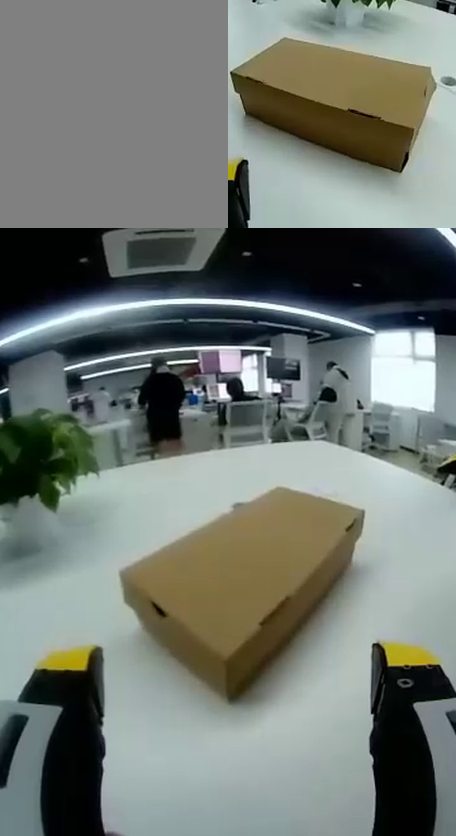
[request] What is the depth value of the point at column 343, row 207? [millimetres]
[reply] 270mm.
[request] Of the two, the point at column 256, row 45 and the point at column 321, row 99, which is closest to the camera?
[reply] The point at column 321, row 99.
[request] Say the depth of the point at column 268, row 106. [millimetres]
[reply] 353mm.
[request] Depth-wise, the point at column 438, row 145 or the point at column 368, row 111: which comes first?
[reply] The point at column 368, row 111.
[request] Let me know the depth of the point at column 312, row 37. [millimetres]
[reply] 684mm.
